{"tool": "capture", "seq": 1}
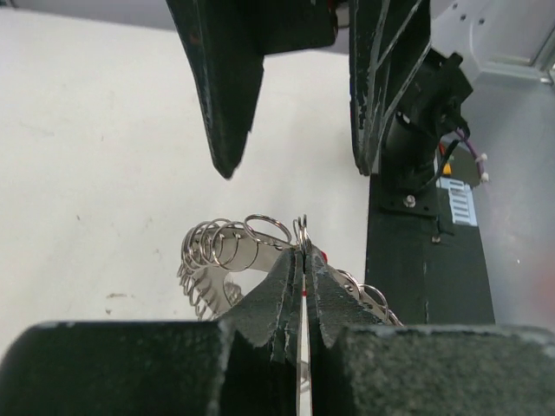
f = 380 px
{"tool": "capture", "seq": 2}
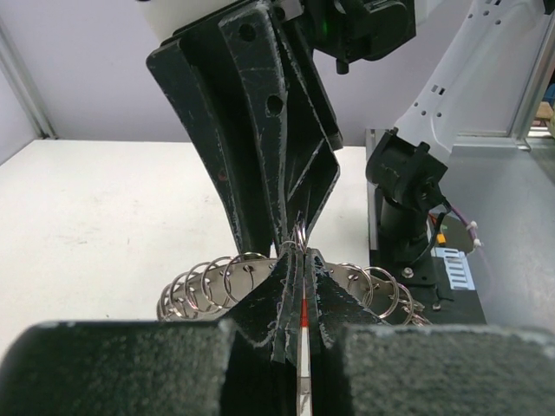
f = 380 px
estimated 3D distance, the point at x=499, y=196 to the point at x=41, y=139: 915 mm.
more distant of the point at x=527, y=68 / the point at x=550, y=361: The point at x=527, y=68.
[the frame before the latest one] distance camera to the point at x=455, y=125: 388 mm.
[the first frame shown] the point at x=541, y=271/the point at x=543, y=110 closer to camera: The point at x=541, y=271.
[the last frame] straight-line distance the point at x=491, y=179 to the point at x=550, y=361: 674 mm.
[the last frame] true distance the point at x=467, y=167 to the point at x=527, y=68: 204 mm.
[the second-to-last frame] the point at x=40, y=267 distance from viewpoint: 384 mm.
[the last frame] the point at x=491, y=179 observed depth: 608 mm.
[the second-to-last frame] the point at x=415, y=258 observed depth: 389 mm.
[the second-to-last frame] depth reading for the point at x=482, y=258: 389 mm.
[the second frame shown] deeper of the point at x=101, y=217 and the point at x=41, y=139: The point at x=41, y=139.
